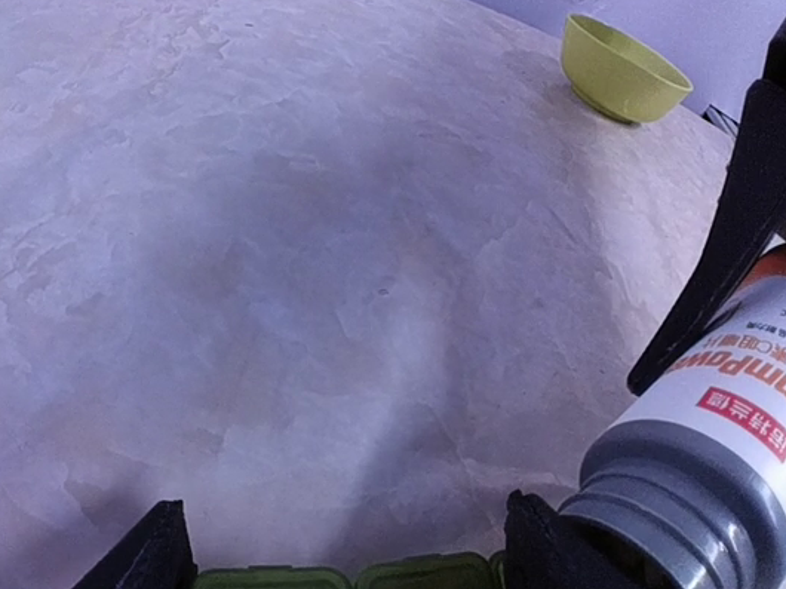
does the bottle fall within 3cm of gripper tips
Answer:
No
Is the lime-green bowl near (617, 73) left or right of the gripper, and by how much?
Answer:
19.0cm right
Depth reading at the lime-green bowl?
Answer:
30.9cm
